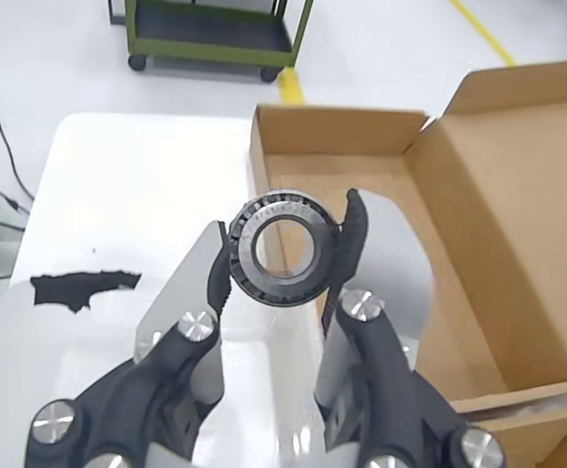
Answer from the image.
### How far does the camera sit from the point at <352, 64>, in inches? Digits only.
66.7

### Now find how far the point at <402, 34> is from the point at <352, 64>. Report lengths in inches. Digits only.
19.5

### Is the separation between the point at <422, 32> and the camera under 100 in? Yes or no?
Yes.

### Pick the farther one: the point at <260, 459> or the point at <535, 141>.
point at <535, 141>

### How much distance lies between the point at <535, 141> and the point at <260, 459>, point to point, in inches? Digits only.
16.6

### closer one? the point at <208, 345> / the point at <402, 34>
point at <208, 345>

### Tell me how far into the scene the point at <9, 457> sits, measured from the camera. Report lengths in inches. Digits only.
9.8

